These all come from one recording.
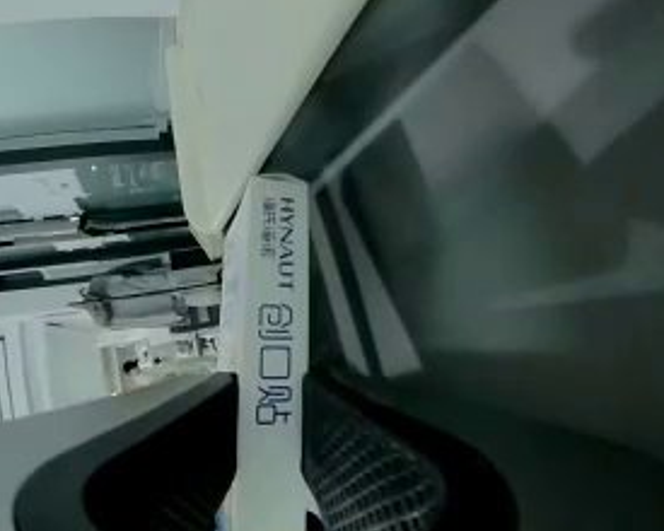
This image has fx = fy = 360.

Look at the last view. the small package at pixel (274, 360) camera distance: 0.4 ft
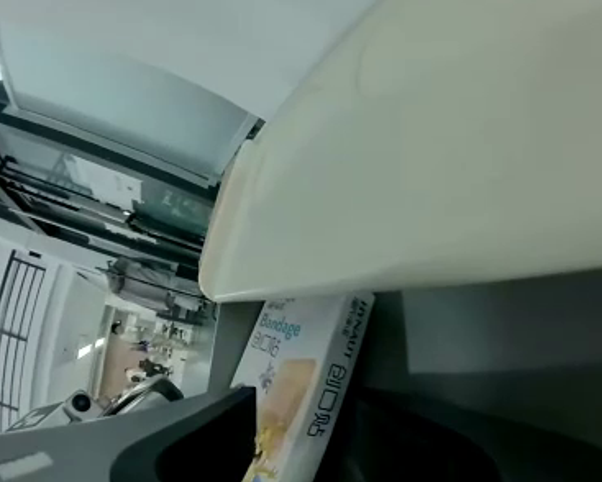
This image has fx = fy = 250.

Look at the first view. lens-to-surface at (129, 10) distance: 1.2 ft
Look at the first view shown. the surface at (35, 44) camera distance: 2.1 ft
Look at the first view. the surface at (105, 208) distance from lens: 5.7 ft
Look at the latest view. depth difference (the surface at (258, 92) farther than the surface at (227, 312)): 0.9 ft
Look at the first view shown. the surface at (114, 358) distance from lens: 13.6 ft
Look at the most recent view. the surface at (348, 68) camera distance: 0.4 ft
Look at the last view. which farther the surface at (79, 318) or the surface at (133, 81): the surface at (79, 318)
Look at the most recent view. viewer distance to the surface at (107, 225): 6.9 ft
